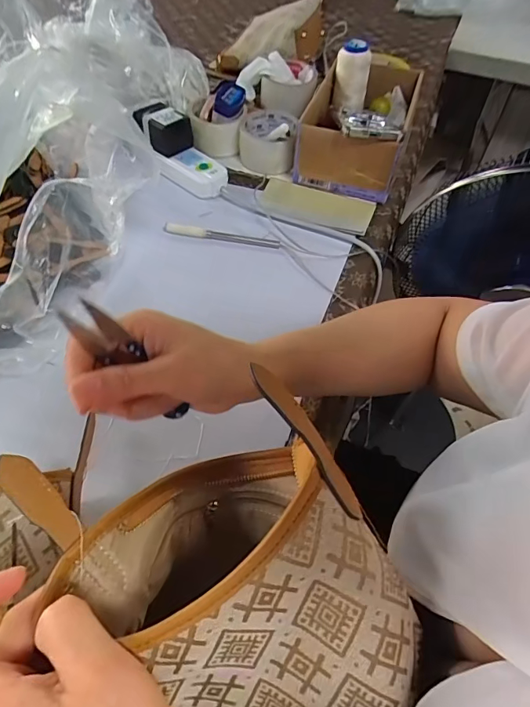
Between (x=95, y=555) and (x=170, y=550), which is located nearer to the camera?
(x=95, y=555)

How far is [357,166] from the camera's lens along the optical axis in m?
0.572

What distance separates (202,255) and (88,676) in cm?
45.7

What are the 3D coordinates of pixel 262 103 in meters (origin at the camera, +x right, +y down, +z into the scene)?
(-0.005, -0.428, 0.755)

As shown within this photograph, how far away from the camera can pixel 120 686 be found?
0.569 ft

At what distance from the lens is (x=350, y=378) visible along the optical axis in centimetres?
36.9

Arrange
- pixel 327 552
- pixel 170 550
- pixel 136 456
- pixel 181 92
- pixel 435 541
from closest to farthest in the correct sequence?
pixel 327 552 < pixel 435 541 < pixel 170 550 < pixel 136 456 < pixel 181 92

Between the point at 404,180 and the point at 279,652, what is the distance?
2.023 ft

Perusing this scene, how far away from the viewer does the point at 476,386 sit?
34.5 cm

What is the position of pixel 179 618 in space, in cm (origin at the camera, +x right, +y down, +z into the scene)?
(-3.8, 11.8, 19.7)

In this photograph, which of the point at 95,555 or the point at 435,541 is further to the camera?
the point at 435,541

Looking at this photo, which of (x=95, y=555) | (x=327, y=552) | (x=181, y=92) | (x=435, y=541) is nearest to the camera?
(x=327, y=552)

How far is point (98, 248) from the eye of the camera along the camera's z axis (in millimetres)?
526

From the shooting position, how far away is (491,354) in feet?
1.068

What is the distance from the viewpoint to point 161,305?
1.763 ft

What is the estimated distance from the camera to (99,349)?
264mm

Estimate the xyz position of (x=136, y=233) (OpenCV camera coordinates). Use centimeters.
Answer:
(-16.0, -14.8, 54.7)

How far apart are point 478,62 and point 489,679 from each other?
1071mm

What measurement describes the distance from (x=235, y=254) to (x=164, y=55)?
354 mm

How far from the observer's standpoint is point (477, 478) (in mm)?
268

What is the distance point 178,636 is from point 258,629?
0.041 m

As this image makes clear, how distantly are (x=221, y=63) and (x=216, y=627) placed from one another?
893 millimetres

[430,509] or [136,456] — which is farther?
[136,456]
